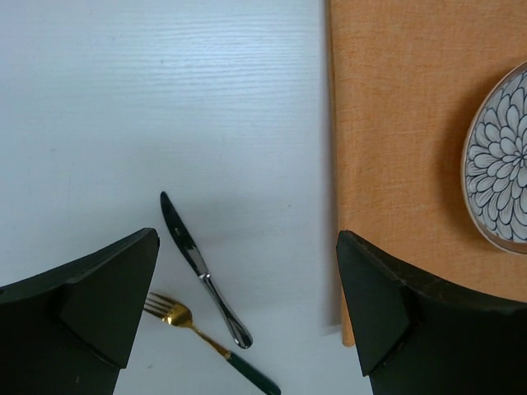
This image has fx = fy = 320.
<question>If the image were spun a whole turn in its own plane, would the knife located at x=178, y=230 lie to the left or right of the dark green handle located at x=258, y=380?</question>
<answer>left</answer>
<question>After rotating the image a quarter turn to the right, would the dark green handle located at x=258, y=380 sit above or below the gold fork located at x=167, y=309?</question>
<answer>below</answer>
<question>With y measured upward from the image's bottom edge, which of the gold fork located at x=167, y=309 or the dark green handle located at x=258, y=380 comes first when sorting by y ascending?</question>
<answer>the dark green handle</answer>
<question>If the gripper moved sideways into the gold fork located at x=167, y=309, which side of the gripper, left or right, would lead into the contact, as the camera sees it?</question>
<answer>left</answer>
